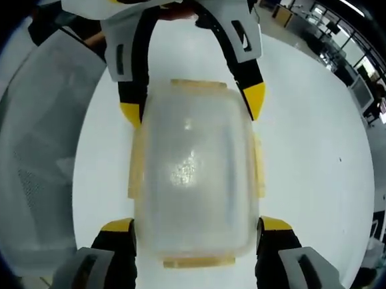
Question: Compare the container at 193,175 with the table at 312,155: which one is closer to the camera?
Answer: the container

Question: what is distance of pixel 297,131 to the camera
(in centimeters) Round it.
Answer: 22 cm

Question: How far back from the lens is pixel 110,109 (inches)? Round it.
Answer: 8 in

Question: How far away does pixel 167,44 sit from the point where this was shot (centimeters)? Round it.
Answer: 27 cm

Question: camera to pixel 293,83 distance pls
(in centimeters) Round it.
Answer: 28 cm

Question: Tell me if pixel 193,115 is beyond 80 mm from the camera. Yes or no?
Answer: yes

